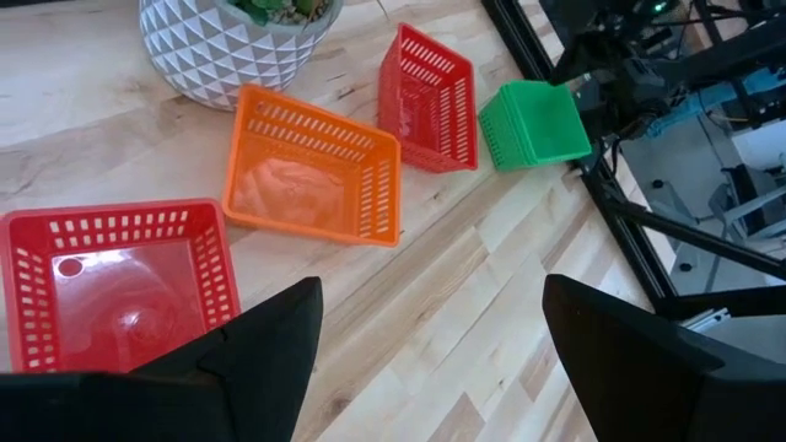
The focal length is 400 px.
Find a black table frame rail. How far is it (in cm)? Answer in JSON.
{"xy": [759, 301], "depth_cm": 62.7}
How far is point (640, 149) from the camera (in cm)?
284.2
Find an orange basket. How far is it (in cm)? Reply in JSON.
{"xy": [315, 163], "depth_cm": 40.0}
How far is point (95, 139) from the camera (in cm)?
29.7
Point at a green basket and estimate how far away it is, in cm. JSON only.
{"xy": [538, 104], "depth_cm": 62.1}
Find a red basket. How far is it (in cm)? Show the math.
Position in the image: (426, 85)
Opposite edges: (428, 37), (428, 170)
Size in pixels = 170 − 37 = 133 px
Real size ≈ 15.9 cm
Depth = focal length × real size ÷ size in pixels = 400 × 15.9 ÷ 133 = 47.8 cm
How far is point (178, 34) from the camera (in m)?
0.28
